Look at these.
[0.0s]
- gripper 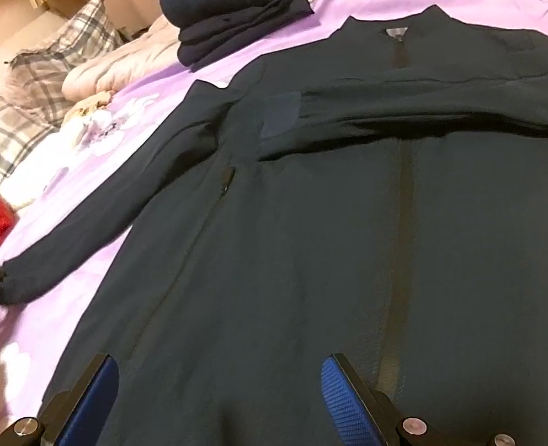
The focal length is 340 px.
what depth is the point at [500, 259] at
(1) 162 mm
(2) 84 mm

(1) 162 mm

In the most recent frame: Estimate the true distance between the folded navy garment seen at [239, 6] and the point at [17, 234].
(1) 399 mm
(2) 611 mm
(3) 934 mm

(2) 611 mm

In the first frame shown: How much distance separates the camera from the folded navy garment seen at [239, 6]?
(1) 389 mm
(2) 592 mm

(2) 592 mm

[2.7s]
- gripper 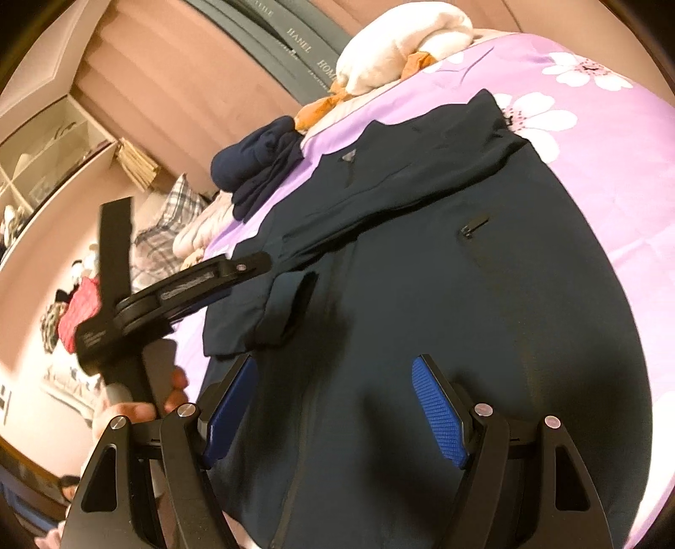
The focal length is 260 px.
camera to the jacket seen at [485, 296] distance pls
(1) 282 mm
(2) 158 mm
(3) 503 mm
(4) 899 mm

(2) 158 mm

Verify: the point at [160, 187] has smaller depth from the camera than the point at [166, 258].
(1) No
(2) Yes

(1) No

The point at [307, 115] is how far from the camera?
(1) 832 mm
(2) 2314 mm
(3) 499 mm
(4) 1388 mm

(1) 832 mm

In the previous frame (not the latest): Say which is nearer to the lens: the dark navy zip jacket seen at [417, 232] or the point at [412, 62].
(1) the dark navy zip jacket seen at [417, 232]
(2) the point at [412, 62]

(1) the dark navy zip jacket seen at [417, 232]

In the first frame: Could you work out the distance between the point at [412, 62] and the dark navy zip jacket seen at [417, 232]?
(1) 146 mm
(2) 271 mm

(2) 271 mm

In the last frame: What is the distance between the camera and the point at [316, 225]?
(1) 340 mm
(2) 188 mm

(1) 340 mm

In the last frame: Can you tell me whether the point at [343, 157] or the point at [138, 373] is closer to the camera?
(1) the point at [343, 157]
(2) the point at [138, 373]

(2) the point at [138, 373]

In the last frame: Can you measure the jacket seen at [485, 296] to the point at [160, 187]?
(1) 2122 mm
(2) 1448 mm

(1) 2122 mm

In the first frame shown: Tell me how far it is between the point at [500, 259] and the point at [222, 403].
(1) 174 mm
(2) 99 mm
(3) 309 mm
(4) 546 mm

(1) 174 mm

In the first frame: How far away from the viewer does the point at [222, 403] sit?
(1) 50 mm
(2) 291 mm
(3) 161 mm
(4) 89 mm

(3) 161 mm

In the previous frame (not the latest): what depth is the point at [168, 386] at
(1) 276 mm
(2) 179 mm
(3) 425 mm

(2) 179 mm

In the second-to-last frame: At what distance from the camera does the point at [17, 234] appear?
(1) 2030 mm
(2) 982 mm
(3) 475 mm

(3) 475 mm

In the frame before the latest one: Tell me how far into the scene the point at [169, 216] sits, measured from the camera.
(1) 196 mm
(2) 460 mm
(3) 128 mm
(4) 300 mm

(4) 300 mm

